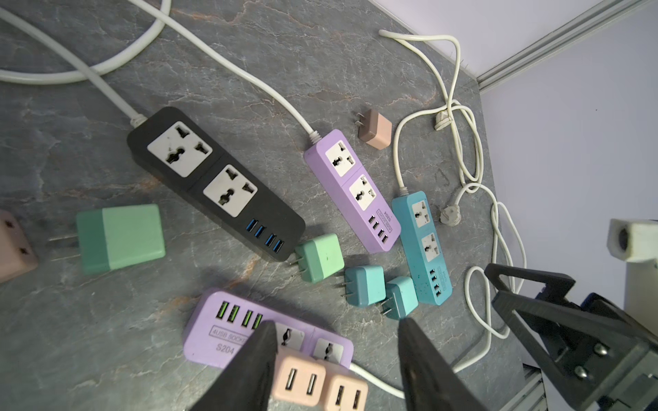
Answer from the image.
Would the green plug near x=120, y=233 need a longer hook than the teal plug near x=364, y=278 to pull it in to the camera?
no
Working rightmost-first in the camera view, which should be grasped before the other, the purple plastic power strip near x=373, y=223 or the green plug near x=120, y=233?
the purple plastic power strip
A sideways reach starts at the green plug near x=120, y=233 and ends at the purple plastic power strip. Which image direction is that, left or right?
right
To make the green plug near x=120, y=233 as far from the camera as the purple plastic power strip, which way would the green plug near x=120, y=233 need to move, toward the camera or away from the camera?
away from the camera
